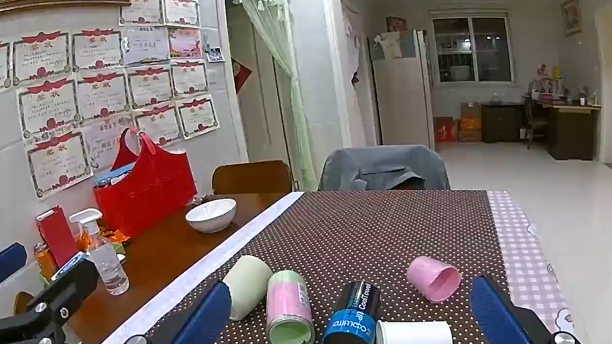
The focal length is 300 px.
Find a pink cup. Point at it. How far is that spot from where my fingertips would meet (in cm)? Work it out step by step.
Where the fingertips would meet: at (352, 277), depth ≈ 12.9 cm
Pink cup: at (434, 277), depth ≈ 43.7 cm
Ahead = object depth - fingertip depth = 43.7 - 12.9 = 30.8 cm
Right of the fingertips ≈ 12.8 cm
Down from the fingertips ≈ 9.1 cm
Total distance = √(ahead² + right² + down²) = √(30.8² + 12.8² + 9.1²) = 34.6 cm
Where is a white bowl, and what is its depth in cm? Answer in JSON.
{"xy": [199, 220], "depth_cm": 78.4}
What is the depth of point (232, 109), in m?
1.702
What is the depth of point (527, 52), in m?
3.996
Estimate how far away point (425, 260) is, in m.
0.476
